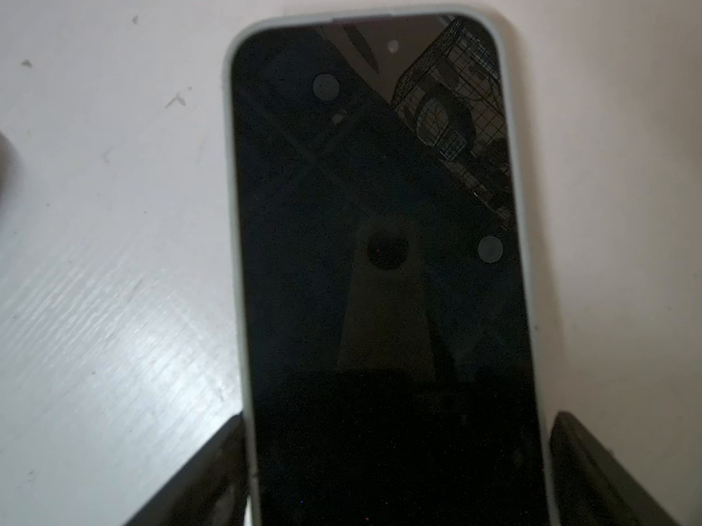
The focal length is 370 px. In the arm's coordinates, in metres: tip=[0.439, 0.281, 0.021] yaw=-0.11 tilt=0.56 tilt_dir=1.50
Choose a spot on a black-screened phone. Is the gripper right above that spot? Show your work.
Black-screened phone: pixel (379, 246)
Where the gripper would land: (396, 437)
Gap right in the image ≈ -0.005 m
Gap up in the image ≈ 0.046 m
Image right, in the arm's axes = (cos(yaw), sin(yaw)) = (cos(-0.11), sin(-0.11)) = (0.994, -0.110)
Image up, in the arm's axes = (-sin(yaw), cos(yaw)) = (0.110, 0.994)
Move = gap right × image right + gap up × image up = -0.005 × (0.994, -0.110) + 0.046 × (0.110, 0.994) = (0.000, 0.046) m
Goal = tip + move = (0.439, 0.281) + (0.000, 0.046) = (0.439, 0.327) m
Length of the move = √(0.000² + 0.046²) = 0.046 m
Lined up (within 0.02 m)? 0.046 ≥ 0.02, so no
